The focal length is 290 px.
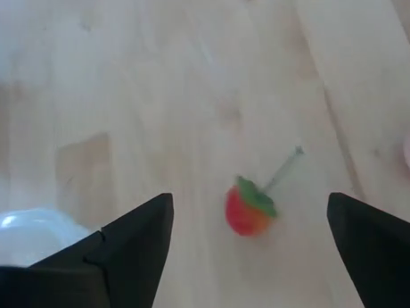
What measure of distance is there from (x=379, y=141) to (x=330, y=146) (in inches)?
0.91

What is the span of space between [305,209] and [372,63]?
8.4 centimetres

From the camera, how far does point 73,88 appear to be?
0.755 ft

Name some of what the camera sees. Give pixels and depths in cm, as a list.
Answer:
- leafy strawberry [250,209]: 13.9 cm

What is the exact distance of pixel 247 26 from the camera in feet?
0.591

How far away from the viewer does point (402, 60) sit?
0.458 ft

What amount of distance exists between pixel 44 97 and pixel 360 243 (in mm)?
247

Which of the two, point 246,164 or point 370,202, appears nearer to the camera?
point 370,202

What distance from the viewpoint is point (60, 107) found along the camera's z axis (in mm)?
231

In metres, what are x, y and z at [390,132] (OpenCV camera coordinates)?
(0.092, -0.011, 0.135)

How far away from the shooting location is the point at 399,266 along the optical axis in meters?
0.066

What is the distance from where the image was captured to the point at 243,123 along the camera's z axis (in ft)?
0.550

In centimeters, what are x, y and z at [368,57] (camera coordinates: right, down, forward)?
(8.7, -5.1, 14.7)

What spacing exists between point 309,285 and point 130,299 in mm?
98

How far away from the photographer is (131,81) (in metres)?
0.208

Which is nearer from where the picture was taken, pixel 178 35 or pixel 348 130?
pixel 348 130

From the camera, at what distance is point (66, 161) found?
8.52 inches

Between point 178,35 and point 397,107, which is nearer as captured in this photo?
point 397,107
